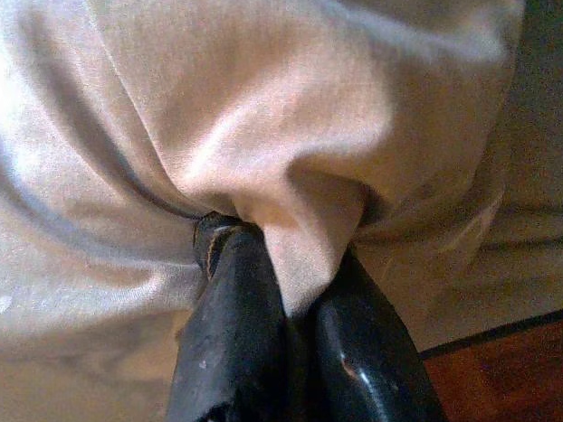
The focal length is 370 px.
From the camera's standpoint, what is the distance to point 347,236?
0.209 ft

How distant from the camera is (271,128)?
60 mm

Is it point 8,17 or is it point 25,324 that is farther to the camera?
point 25,324

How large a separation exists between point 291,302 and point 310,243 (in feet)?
0.035

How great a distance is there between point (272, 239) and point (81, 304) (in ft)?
0.229

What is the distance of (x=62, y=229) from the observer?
0.094m

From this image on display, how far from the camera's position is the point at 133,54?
0.061 meters

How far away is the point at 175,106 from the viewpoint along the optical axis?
64 millimetres

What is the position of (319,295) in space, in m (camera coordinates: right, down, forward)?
(0.006, 0.014, 0.062)

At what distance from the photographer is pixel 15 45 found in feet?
0.254

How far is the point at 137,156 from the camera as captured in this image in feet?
0.277

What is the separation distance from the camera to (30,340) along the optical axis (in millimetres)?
102

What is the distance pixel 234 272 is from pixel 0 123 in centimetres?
7.3

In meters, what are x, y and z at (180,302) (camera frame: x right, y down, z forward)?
(-0.029, 0.026, 0.102)

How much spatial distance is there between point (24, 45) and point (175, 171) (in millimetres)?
45

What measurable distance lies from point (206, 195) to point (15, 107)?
0.182 ft

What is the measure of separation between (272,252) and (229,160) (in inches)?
0.70

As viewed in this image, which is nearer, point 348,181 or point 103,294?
point 348,181

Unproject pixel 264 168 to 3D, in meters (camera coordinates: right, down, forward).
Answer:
(-0.003, -0.007, 0.060)

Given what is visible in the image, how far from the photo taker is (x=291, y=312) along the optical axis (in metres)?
0.062

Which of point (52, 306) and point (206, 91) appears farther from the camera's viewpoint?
point (52, 306)
